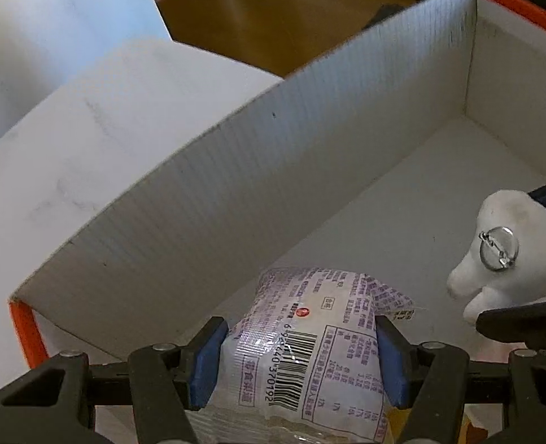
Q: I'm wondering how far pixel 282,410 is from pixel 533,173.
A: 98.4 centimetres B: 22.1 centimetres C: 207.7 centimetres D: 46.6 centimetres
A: B
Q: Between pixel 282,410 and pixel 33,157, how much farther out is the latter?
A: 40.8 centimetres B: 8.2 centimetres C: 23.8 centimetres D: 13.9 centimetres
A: C
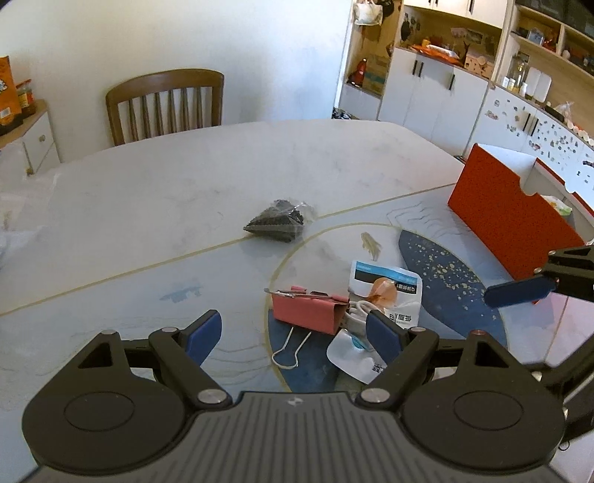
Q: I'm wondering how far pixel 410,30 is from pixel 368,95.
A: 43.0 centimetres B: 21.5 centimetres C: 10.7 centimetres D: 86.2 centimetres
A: D
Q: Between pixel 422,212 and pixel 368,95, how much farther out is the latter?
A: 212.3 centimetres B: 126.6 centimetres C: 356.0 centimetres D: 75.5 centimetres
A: A
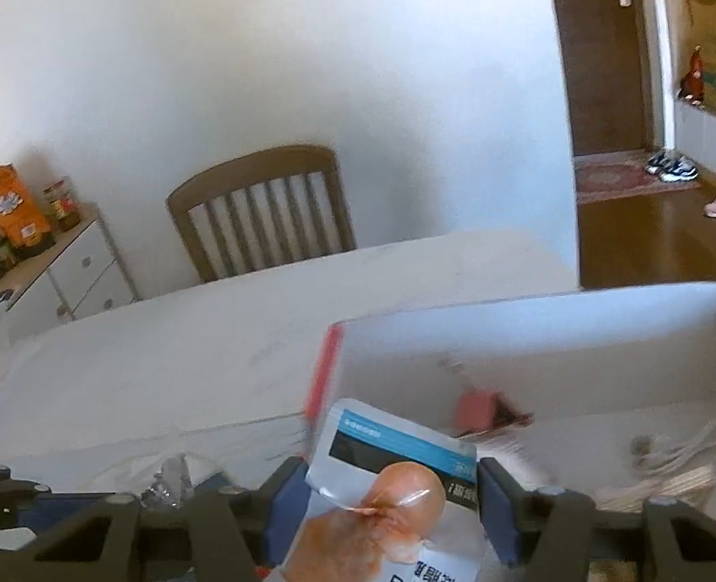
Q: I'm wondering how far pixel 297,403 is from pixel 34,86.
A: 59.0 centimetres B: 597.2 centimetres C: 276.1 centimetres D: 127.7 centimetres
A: D
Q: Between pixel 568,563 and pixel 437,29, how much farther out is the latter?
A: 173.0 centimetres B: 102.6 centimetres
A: B
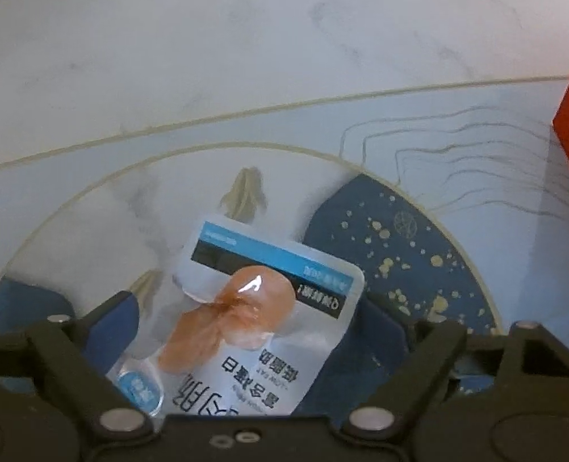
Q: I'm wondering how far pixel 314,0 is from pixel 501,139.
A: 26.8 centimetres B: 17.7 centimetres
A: B
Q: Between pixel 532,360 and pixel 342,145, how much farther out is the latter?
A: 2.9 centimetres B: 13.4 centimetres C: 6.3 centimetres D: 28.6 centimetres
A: B
